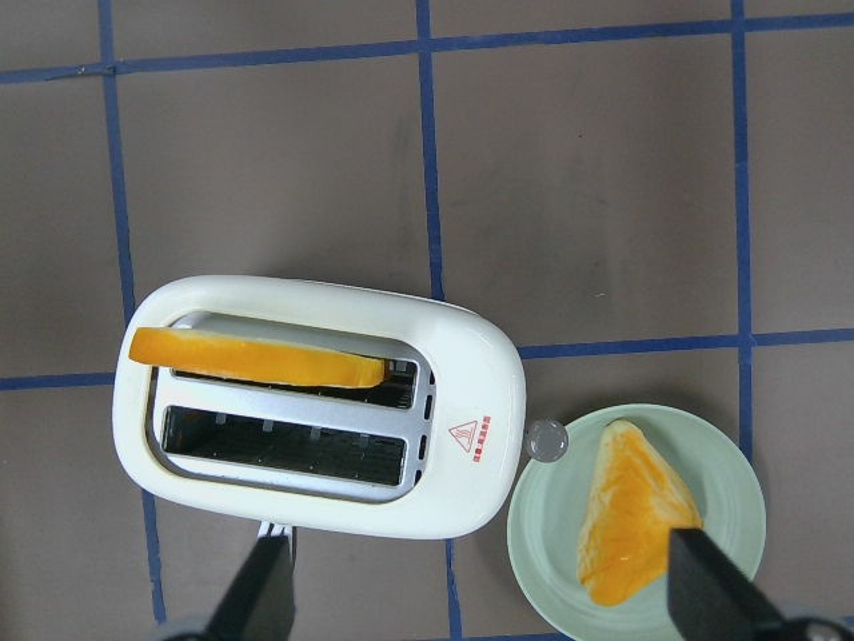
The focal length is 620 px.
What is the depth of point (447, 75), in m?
0.472
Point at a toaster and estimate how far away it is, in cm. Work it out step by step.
Location: (407, 457)
Edges: (115, 378), (522, 432)
Span in the image = √((522 − 115)² + (432 − 378)²) = 411 px
Physical span ≈ 21.9 cm
Distance = focal length × physical span / span in the image = 620 × 21.9 / 411 = 33.0 cm
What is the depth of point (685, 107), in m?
0.471
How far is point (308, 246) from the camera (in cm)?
48.6
